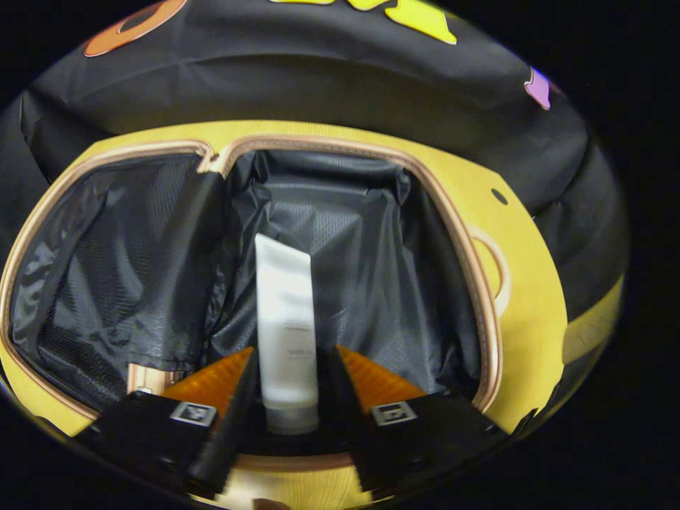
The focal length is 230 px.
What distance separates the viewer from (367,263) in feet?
0.700

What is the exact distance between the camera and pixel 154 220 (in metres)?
0.139

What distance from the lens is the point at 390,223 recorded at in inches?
9.60

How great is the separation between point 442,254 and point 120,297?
0.274 m

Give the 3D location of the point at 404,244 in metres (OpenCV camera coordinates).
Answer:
(0.070, -0.012, 0.236)

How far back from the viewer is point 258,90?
285 millimetres

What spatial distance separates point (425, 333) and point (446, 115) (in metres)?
0.473

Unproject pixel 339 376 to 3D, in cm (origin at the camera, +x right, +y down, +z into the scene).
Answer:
(0.3, 7.4, 10.6)

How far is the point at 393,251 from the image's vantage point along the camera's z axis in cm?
22.8

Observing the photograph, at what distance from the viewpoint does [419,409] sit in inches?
2.45

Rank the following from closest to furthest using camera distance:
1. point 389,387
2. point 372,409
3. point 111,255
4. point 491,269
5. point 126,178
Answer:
point 372,409, point 389,387, point 111,255, point 126,178, point 491,269

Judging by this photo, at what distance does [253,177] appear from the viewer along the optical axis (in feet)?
0.717

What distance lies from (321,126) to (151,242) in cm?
38.9

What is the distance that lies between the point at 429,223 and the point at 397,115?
31.9 cm

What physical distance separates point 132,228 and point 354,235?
0.209 metres

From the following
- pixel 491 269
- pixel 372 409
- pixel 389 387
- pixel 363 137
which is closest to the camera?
pixel 372 409

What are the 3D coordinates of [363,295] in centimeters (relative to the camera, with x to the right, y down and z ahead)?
(2.1, 4.0, 19.8)

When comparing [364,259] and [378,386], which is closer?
[378,386]

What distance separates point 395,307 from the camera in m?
0.201

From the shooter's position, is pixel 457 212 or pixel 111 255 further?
pixel 457 212

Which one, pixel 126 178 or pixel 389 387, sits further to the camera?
pixel 126 178

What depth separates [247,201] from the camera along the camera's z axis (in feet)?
0.685

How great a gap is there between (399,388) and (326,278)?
4.95 inches
